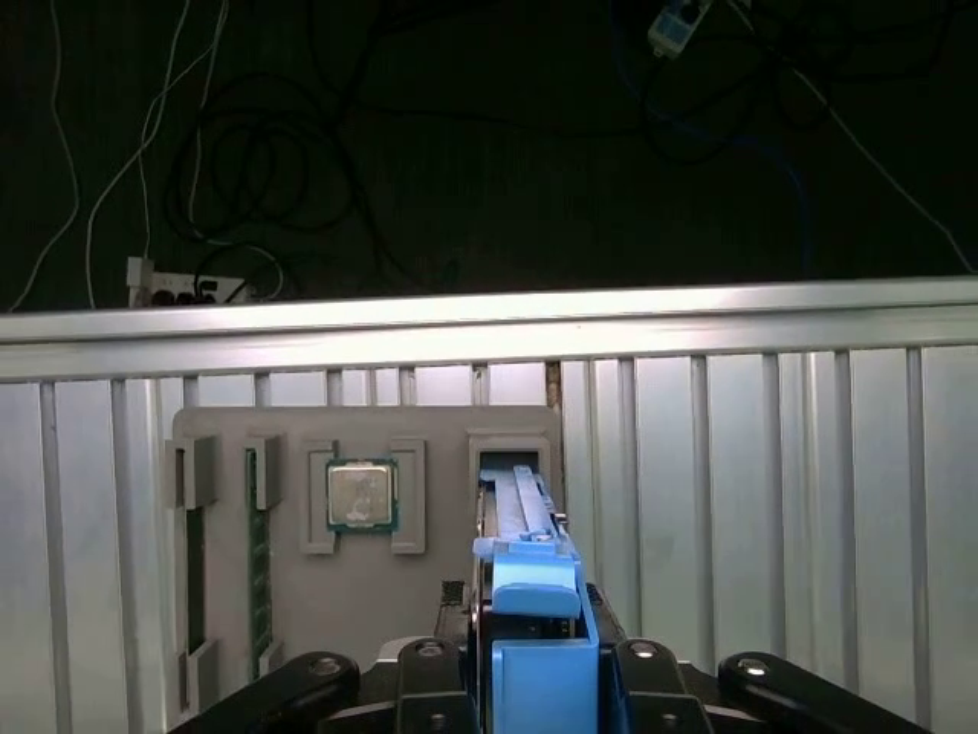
### Please work out how wide the processor chip at <361, 503> is. Use inches. Number only.
1.4

